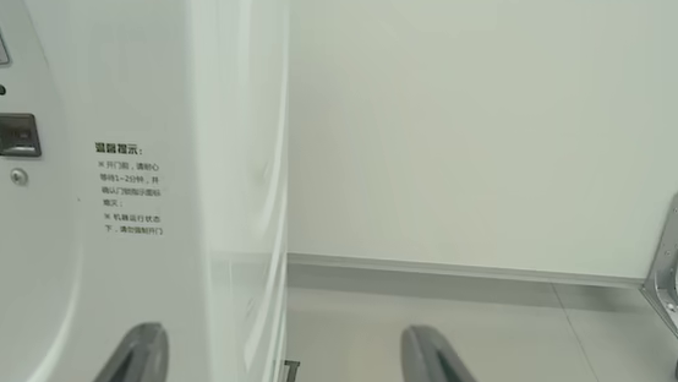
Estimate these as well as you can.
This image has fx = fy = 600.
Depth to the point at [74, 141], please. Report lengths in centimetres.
26.7 centimetres
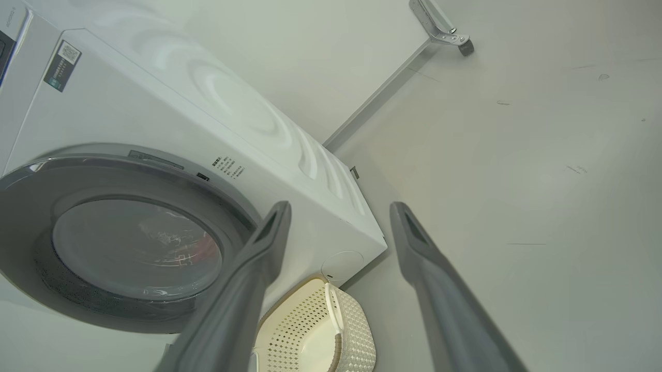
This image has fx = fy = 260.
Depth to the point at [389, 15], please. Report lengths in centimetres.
86.5 centimetres
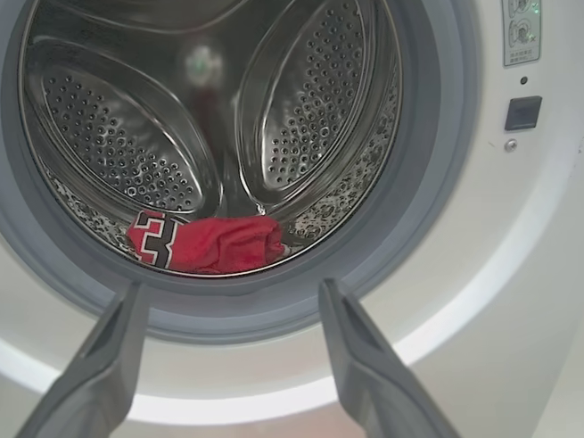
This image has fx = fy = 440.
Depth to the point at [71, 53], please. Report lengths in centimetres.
50.9 centimetres
